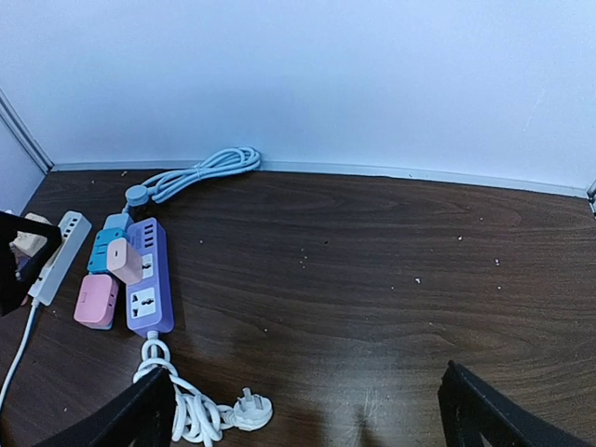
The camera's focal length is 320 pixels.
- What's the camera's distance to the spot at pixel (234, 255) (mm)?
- 394 mm
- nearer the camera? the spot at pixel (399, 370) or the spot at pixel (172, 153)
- the spot at pixel (399, 370)
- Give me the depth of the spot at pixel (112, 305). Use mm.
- 327 mm
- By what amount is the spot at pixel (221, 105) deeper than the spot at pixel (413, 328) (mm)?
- 118 mm
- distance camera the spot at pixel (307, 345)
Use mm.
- 318 mm
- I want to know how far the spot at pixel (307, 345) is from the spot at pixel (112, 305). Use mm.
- 239 mm
